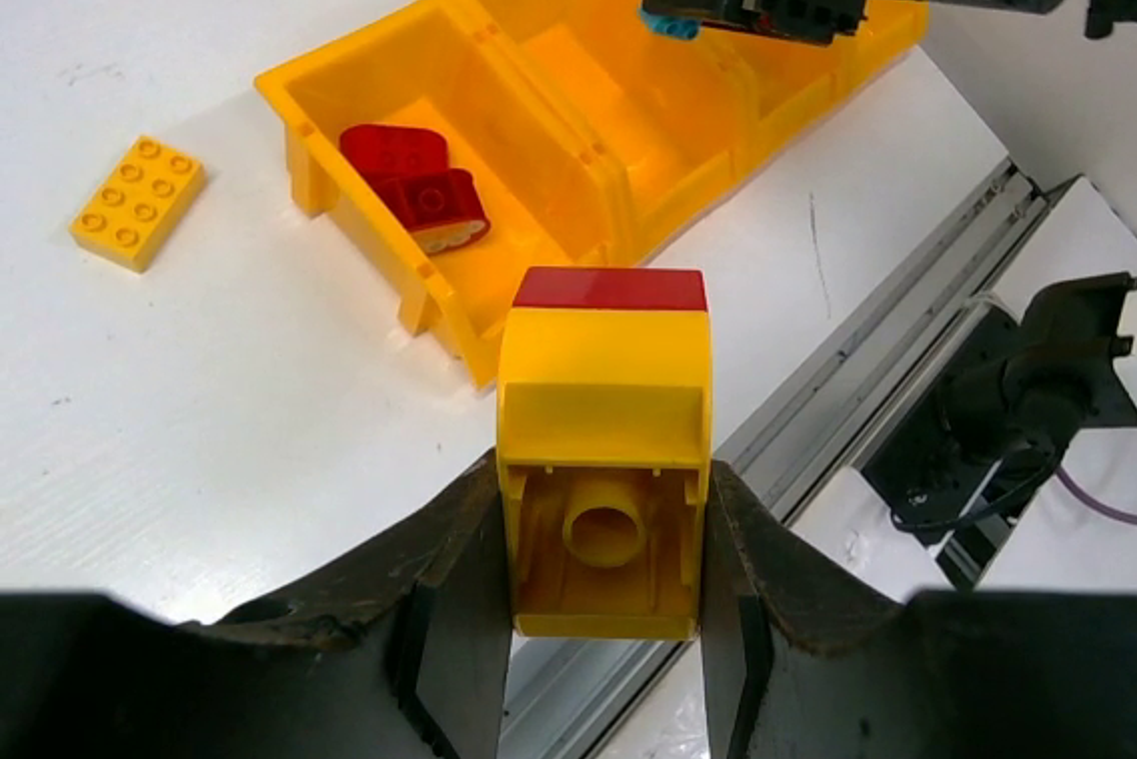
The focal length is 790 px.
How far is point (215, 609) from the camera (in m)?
0.367
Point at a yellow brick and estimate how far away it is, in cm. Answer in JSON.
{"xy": [149, 191], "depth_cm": 39.4}
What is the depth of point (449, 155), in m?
0.480
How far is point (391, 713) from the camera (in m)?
0.069
